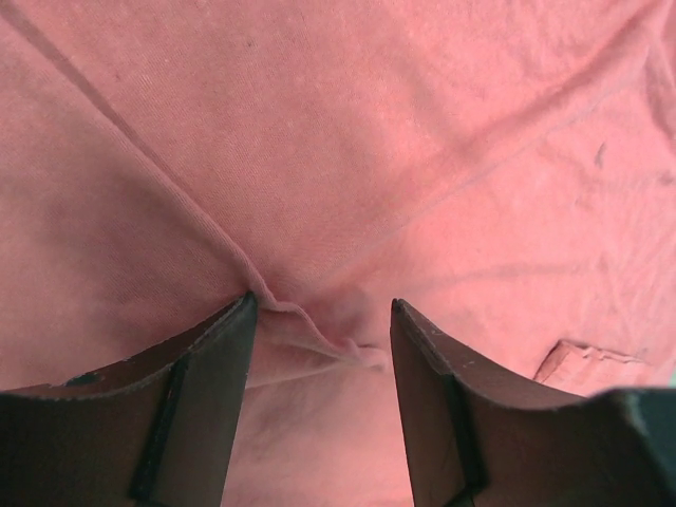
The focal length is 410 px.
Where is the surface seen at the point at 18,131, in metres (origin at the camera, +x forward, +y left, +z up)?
(0.101, 0.078, 0.031)

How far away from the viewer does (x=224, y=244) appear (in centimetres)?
13.5

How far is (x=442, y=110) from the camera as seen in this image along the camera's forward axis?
16.9cm

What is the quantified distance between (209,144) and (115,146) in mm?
26

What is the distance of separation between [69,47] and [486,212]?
0.177 metres

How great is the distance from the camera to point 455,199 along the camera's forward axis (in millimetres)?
190

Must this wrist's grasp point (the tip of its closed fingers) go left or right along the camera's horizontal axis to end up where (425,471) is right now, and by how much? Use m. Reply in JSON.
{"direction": "right", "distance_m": 0.025}

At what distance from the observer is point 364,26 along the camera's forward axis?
13.9 cm

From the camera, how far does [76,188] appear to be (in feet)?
0.366

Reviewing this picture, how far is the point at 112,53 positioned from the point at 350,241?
0.096 meters

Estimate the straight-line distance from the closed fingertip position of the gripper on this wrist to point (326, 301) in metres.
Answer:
0.018

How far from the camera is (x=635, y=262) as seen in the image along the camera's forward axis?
30.3 cm

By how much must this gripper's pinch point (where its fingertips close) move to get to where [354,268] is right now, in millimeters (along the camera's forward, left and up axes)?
(21, -13, 13)

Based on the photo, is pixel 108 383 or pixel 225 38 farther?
pixel 225 38

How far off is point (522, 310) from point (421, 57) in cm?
16.1

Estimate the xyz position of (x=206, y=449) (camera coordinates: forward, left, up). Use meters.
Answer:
(0.101, 0.032, -0.047)

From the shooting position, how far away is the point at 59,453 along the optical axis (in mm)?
53

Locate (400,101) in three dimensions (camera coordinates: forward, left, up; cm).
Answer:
(15.7, -2.5, 5.9)

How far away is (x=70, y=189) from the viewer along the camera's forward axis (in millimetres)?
111

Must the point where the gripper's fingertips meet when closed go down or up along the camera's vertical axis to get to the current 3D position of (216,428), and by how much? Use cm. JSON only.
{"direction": "down", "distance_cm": 2.8}

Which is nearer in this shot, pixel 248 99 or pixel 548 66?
pixel 248 99

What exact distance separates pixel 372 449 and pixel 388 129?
159 millimetres

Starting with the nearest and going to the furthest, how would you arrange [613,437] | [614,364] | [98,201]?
[613,437] < [98,201] < [614,364]

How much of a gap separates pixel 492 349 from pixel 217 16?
0.217 metres

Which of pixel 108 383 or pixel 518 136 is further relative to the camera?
pixel 518 136

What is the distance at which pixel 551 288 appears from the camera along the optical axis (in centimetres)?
25.6

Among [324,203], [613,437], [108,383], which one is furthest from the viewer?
[324,203]
